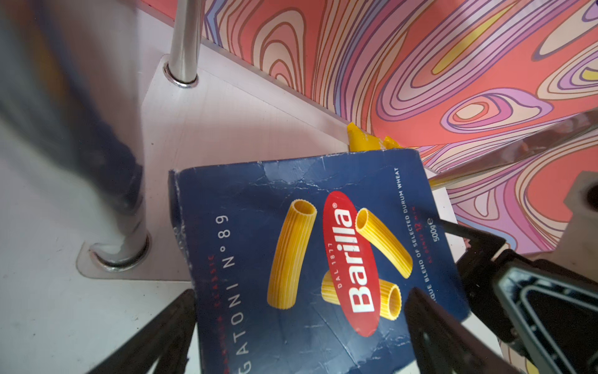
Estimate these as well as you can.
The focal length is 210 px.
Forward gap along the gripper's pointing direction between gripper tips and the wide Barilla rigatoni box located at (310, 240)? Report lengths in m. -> approximately 0.03 meters
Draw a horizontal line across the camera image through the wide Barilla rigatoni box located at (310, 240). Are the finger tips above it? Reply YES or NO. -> NO
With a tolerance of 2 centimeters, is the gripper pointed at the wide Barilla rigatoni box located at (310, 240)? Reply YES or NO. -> YES
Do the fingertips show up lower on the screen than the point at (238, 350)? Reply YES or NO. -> NO
